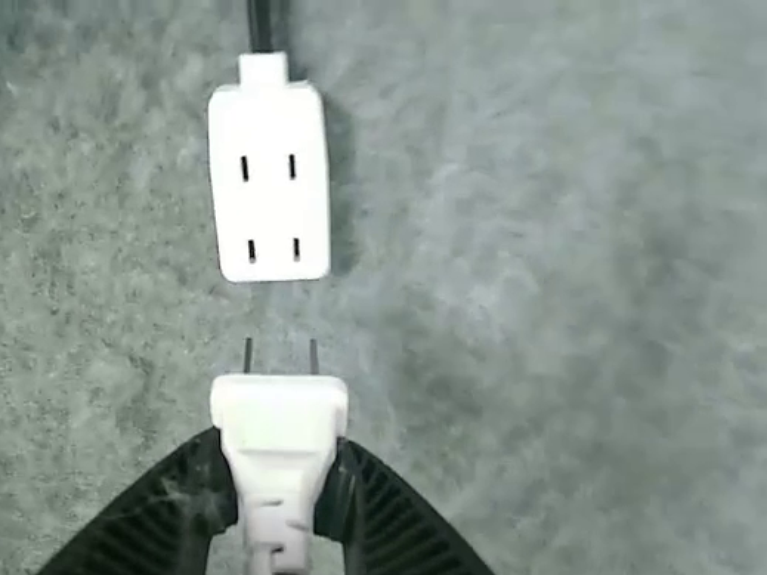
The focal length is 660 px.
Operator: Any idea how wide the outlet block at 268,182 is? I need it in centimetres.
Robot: 3.0
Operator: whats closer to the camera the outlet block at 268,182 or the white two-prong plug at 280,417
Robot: white two-prong plug
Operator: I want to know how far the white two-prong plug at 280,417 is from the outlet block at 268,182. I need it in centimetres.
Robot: 7.9
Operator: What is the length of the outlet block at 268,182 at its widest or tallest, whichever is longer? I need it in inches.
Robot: 2.2
